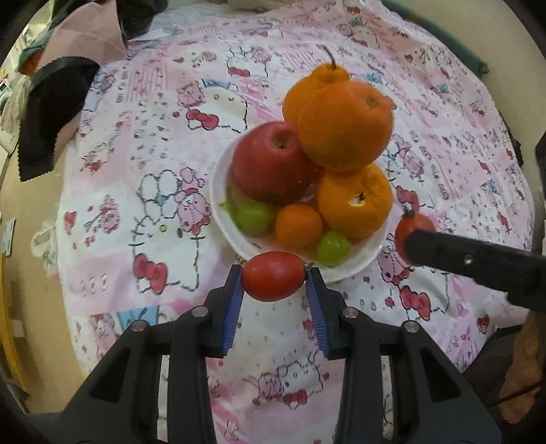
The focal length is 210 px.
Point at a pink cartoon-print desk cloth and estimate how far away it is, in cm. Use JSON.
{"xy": [143, 143], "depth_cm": 22.7}
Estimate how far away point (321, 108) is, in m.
0.126
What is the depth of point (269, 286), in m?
0.105
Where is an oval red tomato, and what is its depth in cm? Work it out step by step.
Location: (273, 276)
Endpoints: (241, 276), (305, 276)
Size in pixels = 305 - 241 = 64 px
True size: about 3.5 cm
Depth = focal length * true size / size in pixels = 210 * 3.5 / 64 = 11.5 cm
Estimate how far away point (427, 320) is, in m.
0.186
